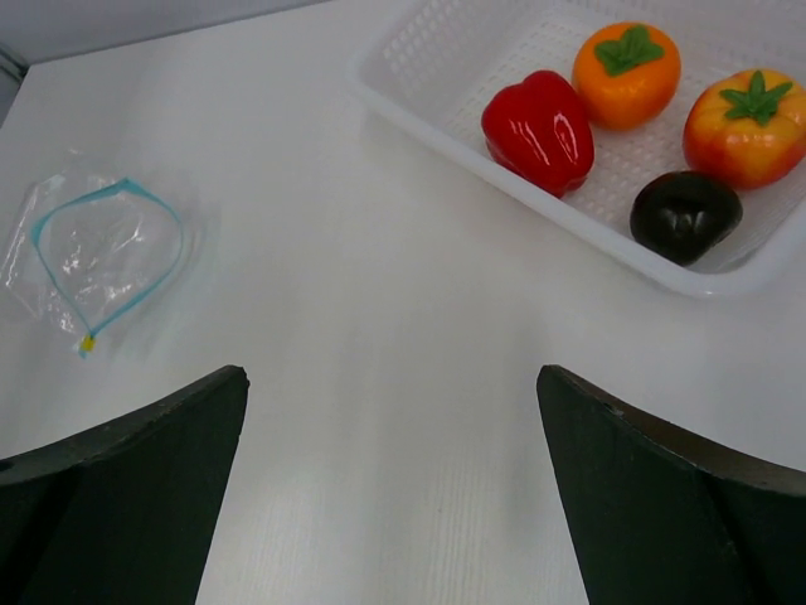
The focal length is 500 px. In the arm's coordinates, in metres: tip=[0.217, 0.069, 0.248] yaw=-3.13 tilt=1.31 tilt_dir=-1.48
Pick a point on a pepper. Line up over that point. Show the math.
Pepper: pixel (535, 126)
Spot straight below the gripper: (491, 464)
Error right in the picture ≈ 0.060 m
Error up in the picture ≈ 0.229 m
Picture right, in the arm's axes = (cos(yaw), sin(yaw)) = (cos(-3.13), sin(-3.13)) = (-1.000, -0.012)
Picture up, in the arm's axes = (-sin(yaw), cos(yaw)) = (0.012, -1.000)
Move = error right × picture right + error up × picture up = 0.060 × (-1.000, -0.012) + 0.229 × (0.012, -1.000) = (-0.057, -0.230) m
Goal = tip + move = (0.217, 0.069) + (-0.057, -0.230) = (0.160, -0.161) m
Length of the move = √((-0.057)² + (-0.230)²) = 0.237 m
Already lined up (within 0.02 m)? 0.237 ≥ 0.02, so no
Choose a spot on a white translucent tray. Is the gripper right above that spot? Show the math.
White translucent tray: pixel (432, 69)
Spot straight below the gripper: (491, 464)
Error right in the picture ≈ -0.022 m
Error up in the picture ≈ 0.346 m
Picture right, in the arm's axes = (cos(yaw), sin(yaw)) = (cos(-3.13), sin(-3.13)) = (-1.000, -0.012)
Picture up, in the arm's axes = (-sin(yaw), cos(yaw)) = (0.012, -1.000)
Move = error right × picture right + error up × picture up = -0.022 × (-1.000, -0.012) + 0.346 × (0.012, -1.000) = (0.026, -0.346) m
Goal = tip + move = (0.217, 0.069) + (0.026, -0.346) = (0.243, -0.277) m
Length of the move = √(0.026² + (-0.346)²) = 0.347 m
Lined up (within 0.02 m)? 0.347 ≥ 0.02, so no
